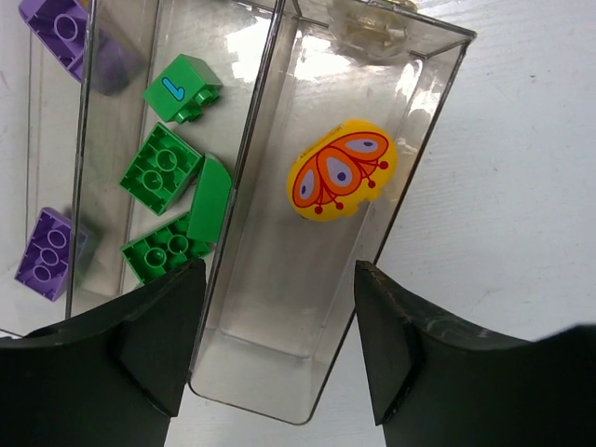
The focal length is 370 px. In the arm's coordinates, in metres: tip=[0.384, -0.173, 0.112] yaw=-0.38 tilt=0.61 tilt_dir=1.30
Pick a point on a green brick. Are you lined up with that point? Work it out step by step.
Green brick: pixel (214, 183)
Going straight down, the gripper lands at: (295, 211)
Offset right in the picture ≈ -0.043 m
Offset up in the picture ≈ 0.023 m
Picture right, in the arm's axes = (cos(yaw), sin(yaw)) = (cos(-0.38), sin(-0.38)) = (0.929, -0.371)
Picture up, in the arm's axes = (-sin(yaw), cos(yaw)) = (0.371, 0.929)
Move = offset right * picture right + offset up * picture up = -0.043 * (0.929, -0.371) + 0.023 * (0.371, 0.929) = (-0.031, 0.037) m
Target = tip + move = (0.384, -0.173) + (-0.031, 0.037) = (0.353, -0.136) m
Distance to move = sqrt((-0.031)^2 + 0.037^2) = 0.048 m
Lined up (within 0.02 m)? 0.048 >= 0.02, so no
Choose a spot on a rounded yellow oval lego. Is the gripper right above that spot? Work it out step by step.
Rounded yellow oval lego: pixel (345, 171)
Going straight down, the gripper lands at: (295, 211)
Offset right in the picture ≈ 0.030 m
Offset up in the picture ≈ 0.031 m
Picture right, in the arm's axes = (cos(yaw), sin(yaw)) = (cos(-0.38), sin(-0.38)) = (0.929, -0.371)
Picture up, in the arm's axes = (-sin(yaw), cos(yaw)) = (0.371, 0.929)
Move = offset right * picture right + offset up * picture up = 0.030 * (0.929, -0.371) + 0.031 * (0.371, 0.929) = (0.039, 0.018) m
Target = tip + move = (0.384, -0.173) + (0.039, 0.018) = (0.423, -0.155) m
Distance to move = sqrt(0.039^2 + 0.018^2) = 0.043 m
Lined up (within 0.02 m)? 0.043 >= 0.02, so no
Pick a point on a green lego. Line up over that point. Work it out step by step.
Green lego: pixel (187, 86)
Going straight down, the gripper lands at: (295, 211)
Offset right in the picture ≈ -0.053 m
Offset up in the picture ≈ 0.074 m
Picture right, in the arm's axes = (cos(yaw), sin(yaw)) = (cos(-0.38), sin(-0.38)) = (0.929, -0.371)
Picture up, in the arm's axes = (-sin(yaw), cos(yaw)) = (0.371, 0.929)
Move = offset right * picture right + offset up * picture up = -0.053 * (0.929, -0.371) + 0.074 * (0.371, 0.929) = (-0.022, 0.088) m
Target = tip + move = (0.384, -0.173) + (-0.022, 0.088) = (0.362, -0.085) m
Distance to move = sqrt((-0.022)^2 + 0.088^2) = 0.091 m
Lined up before moving (within 0.02 m)? 0.091 >= 0.02, so no
